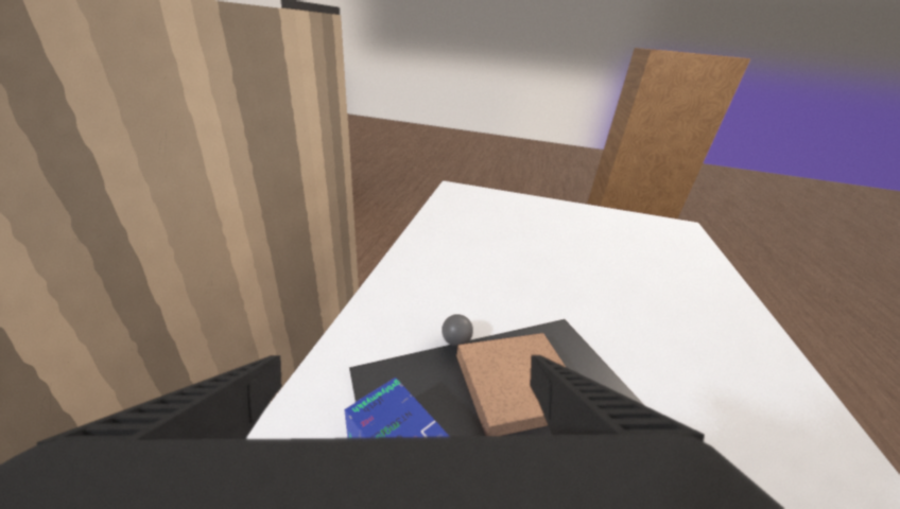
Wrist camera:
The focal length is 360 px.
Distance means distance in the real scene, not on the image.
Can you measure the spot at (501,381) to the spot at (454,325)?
3 inches

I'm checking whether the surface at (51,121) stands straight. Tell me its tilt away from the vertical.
0 deg

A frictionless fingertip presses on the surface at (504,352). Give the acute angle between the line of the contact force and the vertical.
0 deg

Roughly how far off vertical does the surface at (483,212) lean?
90 deg

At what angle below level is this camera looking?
32 deg

